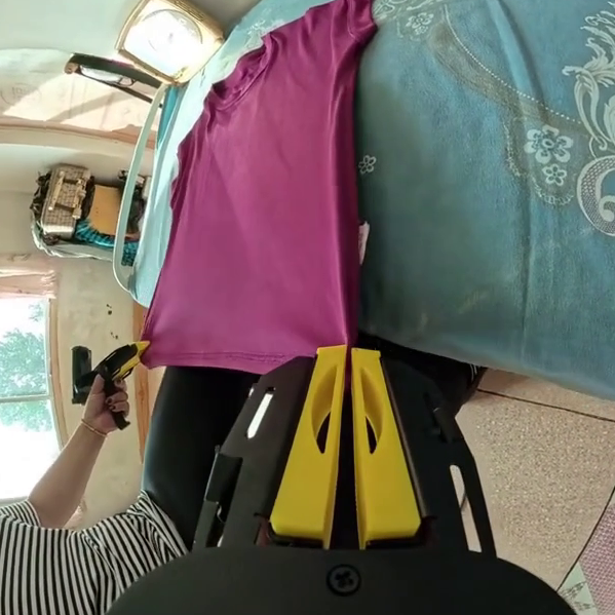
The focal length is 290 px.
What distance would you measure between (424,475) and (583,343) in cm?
14.0

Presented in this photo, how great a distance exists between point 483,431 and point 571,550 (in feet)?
1.285

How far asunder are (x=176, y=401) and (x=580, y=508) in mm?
842

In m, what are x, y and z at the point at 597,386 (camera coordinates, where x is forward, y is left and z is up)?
(0.111, -0.172, -0.039)

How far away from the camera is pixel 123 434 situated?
2.369 metres

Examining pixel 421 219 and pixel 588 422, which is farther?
pixel 588 422

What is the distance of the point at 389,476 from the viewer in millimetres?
61

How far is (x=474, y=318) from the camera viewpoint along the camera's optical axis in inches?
6.40

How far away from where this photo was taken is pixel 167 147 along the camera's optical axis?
0.842m

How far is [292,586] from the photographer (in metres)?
0.036

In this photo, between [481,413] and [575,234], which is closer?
[575,234]

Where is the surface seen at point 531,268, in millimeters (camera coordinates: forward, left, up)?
(138, -130, 29)

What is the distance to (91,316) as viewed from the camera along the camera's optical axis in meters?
2.217

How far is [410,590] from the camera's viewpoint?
32 millimetres

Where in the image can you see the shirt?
[260, 196]

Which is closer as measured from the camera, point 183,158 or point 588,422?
point 588,422

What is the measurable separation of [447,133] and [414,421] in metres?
0.222

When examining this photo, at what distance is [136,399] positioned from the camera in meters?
2.479
